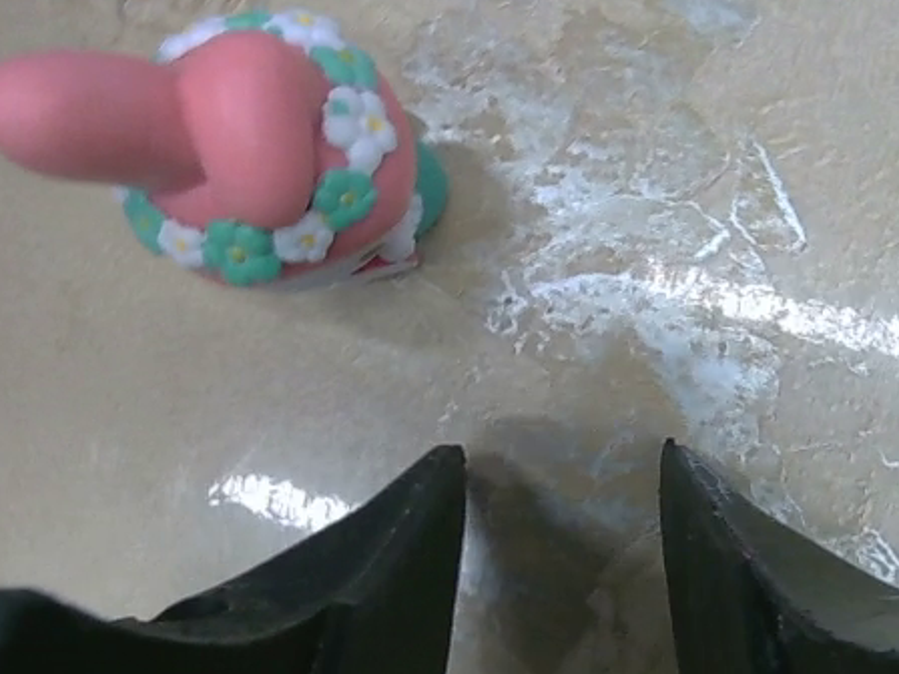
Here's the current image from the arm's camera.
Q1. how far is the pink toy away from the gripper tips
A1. 7.7 centimetres

